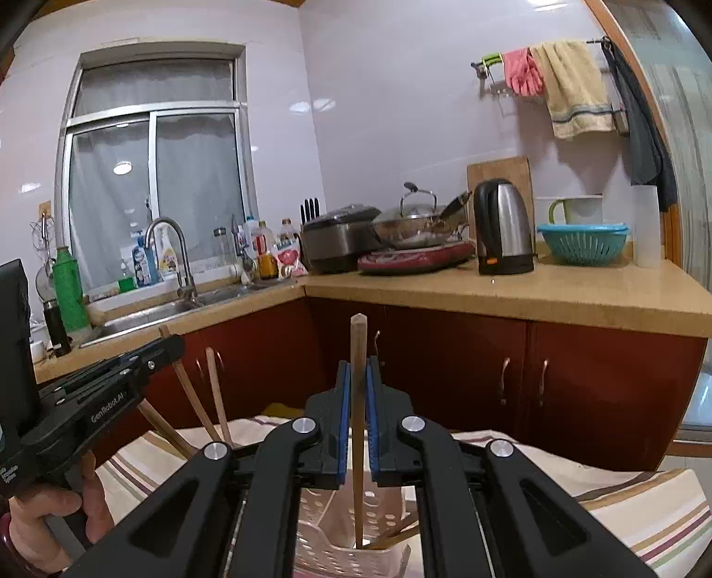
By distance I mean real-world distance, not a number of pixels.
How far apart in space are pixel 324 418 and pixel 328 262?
98.4cm

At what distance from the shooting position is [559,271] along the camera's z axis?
0.557 m

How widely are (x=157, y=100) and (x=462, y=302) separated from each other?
190.5 centimetres

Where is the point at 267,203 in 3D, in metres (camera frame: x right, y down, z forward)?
(-0.480, -0.464, 1.453)

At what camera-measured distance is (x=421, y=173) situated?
1.153 meters

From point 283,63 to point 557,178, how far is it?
1752 mm

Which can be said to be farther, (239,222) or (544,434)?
(239,222)

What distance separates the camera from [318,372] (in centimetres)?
101.4

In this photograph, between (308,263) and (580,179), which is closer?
(580,179)

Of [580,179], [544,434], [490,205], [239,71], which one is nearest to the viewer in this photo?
[544,434]

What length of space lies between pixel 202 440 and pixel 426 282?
0.624 metres

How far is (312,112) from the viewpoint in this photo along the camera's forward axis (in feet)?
5.219

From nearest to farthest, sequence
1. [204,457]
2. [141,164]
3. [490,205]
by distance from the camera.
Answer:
[204,457]
[490,205]
[141,164]

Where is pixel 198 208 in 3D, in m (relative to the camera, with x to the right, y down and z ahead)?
(-0.861, -0.448, 1.346)

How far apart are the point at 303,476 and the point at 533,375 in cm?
52.1

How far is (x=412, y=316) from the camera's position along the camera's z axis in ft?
2.100

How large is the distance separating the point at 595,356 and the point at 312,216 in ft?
3.954

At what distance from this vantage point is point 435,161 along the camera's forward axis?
42.81 inches

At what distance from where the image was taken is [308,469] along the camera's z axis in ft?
0.212

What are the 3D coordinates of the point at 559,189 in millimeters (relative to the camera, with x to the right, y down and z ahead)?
(687, -346, 745)

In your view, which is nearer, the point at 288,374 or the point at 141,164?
the point at 288,374

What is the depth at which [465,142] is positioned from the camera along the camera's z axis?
3.164 ft

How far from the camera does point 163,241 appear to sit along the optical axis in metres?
1.138
